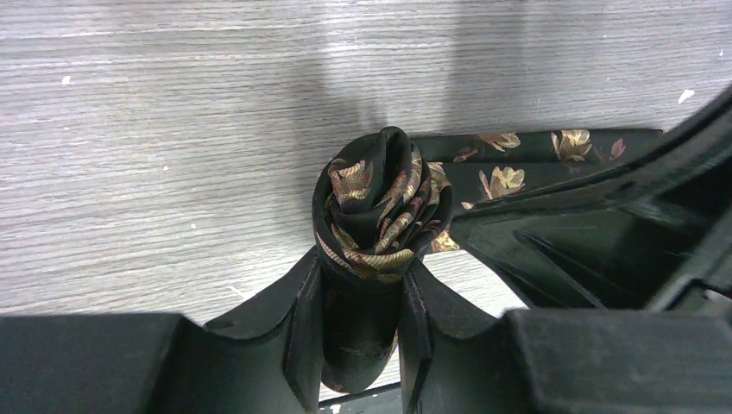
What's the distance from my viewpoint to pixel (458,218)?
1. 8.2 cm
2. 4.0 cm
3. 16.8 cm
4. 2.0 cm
3. 16.8 cm
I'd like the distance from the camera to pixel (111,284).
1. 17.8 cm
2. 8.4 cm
1. 17.8 cm
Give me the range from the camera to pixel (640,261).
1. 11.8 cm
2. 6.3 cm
1. 11.8 cm
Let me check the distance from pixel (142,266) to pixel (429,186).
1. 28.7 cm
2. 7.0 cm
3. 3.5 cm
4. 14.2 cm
4. 14.2 cm
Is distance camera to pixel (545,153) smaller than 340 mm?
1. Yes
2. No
1. Yes
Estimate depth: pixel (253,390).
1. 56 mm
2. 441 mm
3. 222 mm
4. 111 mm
1. 56 mm
